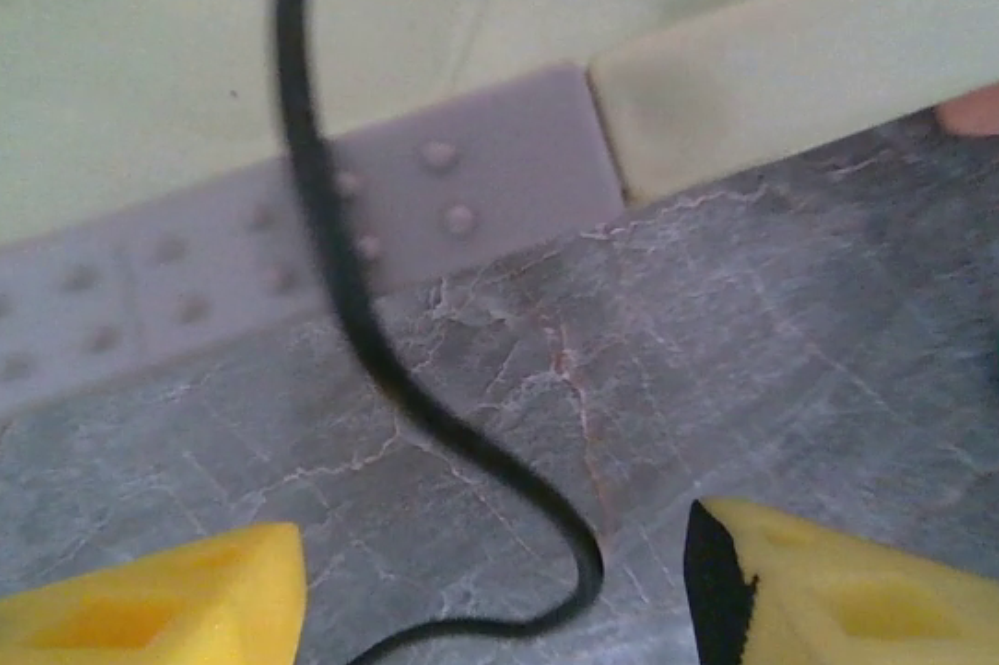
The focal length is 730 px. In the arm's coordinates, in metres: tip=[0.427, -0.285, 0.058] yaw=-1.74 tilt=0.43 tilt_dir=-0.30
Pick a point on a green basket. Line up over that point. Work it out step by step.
Green basket: pixel (787, 65)
Going straight down, the gripper lands at: (481, 454)
Error right in the picture: about 0.018 m
Error up in the picture: about 0.049 m
Picture right, in the arm's axes = (cos(yaw), sin(yaw)) = (cos(-1.74), sin(-1.74)) = (-0.168, -0.986)
Picture up, in the arm's axes = (-sin(yaw), cos(yaw)) = (0.986, -0.168)
Move = error right * picture right + error up * picture up = 0.018 * (-0.168, -0.986) + 0.049 * (0.986, -0.168) = (0.045, -0.026) m
New position = tip + move = (0.427, -0.285) + (0.045, -0.026) = (0.472, -0.311) m
Length of the move = sqrt(0.045^2 + (-0.026)^2) = 0.052 m
Lined up already (within 0.02 m)? 0.052 >= 0.02, so no
